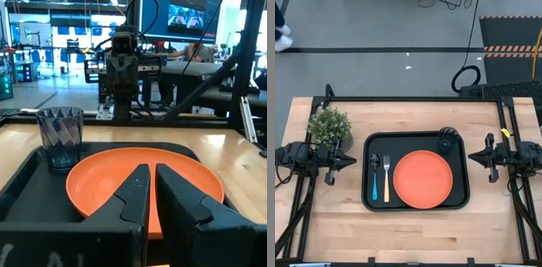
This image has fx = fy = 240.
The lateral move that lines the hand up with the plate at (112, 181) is 0.041m left.
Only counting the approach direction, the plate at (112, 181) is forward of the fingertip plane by 0.282m.
